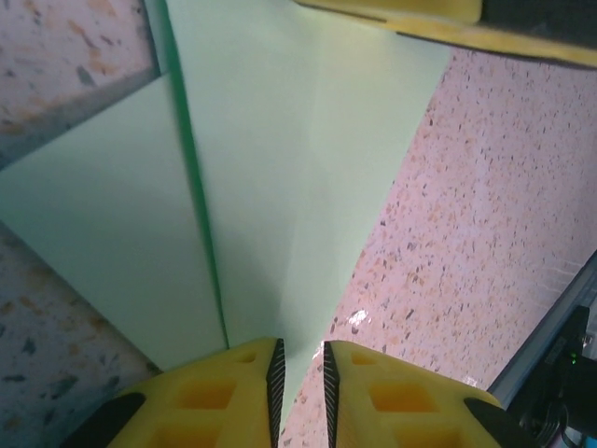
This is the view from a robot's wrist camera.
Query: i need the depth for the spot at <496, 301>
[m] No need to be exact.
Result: 0.21m
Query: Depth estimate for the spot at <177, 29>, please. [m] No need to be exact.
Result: 0.06m
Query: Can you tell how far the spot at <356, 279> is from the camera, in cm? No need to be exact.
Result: 11cm
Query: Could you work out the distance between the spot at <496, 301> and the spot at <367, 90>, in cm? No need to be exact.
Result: 16cm
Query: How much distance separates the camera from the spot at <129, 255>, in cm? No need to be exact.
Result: 7cm
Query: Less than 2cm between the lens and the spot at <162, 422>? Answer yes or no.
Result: No
